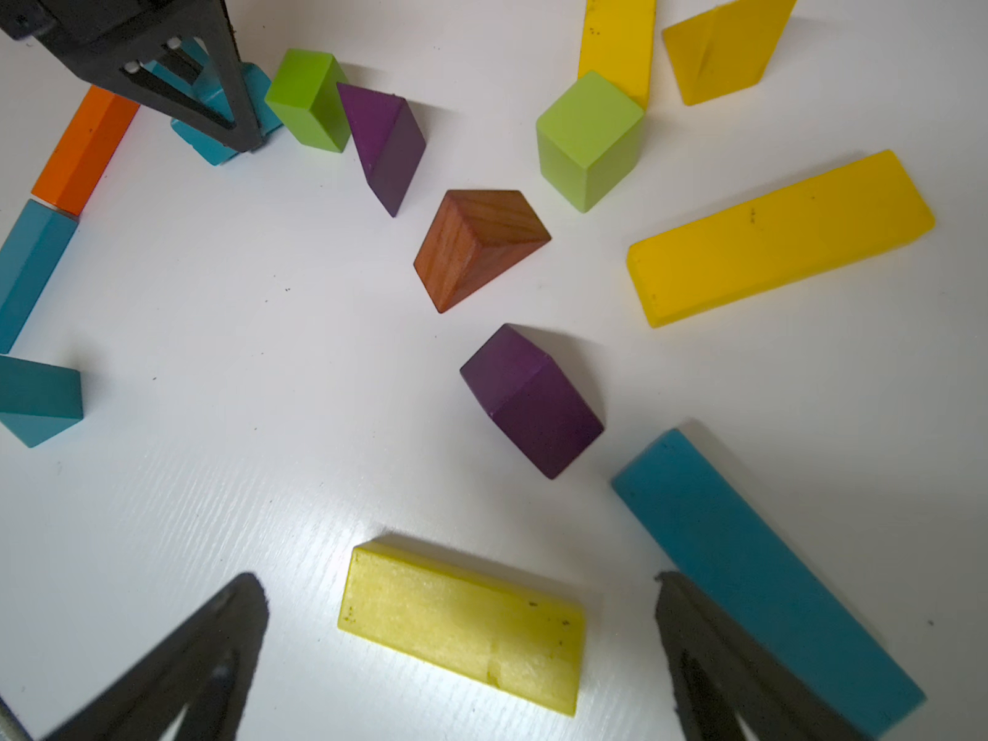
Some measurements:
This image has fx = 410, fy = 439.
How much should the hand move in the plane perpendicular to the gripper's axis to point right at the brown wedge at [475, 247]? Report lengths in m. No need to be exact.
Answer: right 0.01 / up 0.05
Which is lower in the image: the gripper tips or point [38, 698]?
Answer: point [38, 698]
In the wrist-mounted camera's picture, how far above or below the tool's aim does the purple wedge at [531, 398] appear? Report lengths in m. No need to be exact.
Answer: up 0.01
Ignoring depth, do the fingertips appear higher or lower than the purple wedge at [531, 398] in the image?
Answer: lower
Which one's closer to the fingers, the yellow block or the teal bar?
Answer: yellow block
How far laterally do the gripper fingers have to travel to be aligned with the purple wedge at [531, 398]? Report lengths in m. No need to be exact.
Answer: right 0.03
